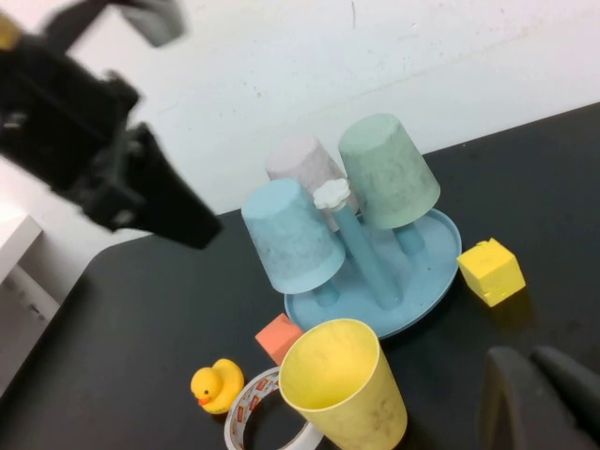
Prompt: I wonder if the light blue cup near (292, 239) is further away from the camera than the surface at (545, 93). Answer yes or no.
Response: no

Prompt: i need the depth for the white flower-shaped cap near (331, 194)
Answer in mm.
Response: 438

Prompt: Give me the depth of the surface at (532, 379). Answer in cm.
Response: 9.7

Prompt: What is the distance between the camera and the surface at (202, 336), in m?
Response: 0.621

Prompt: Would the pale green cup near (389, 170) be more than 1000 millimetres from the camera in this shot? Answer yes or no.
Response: no

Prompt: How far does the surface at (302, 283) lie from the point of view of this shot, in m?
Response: 0.484

